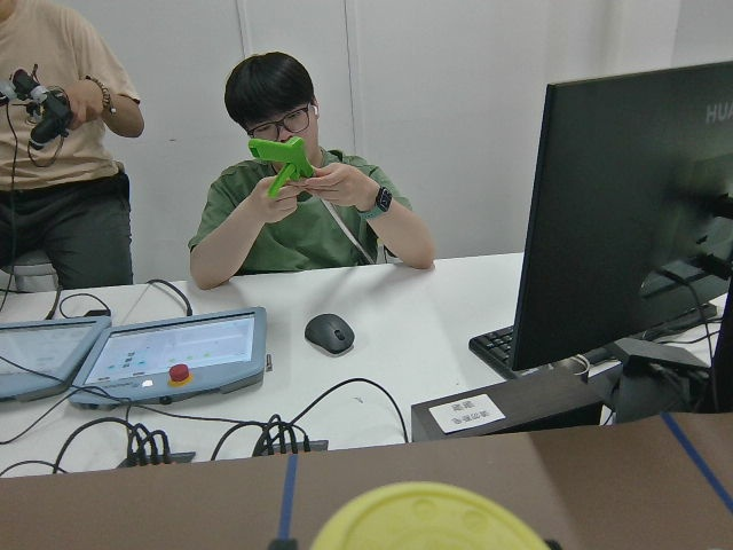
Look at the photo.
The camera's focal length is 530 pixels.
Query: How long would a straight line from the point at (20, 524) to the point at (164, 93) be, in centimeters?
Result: ~199 centimeters
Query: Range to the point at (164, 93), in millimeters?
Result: ~2160 millimeters
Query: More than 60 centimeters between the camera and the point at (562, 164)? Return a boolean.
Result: false
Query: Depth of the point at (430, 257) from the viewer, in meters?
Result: ~1.18 meters
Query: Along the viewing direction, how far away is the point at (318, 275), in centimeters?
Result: ~119 centimeters
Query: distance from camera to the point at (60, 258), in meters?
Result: ~1.38 meters
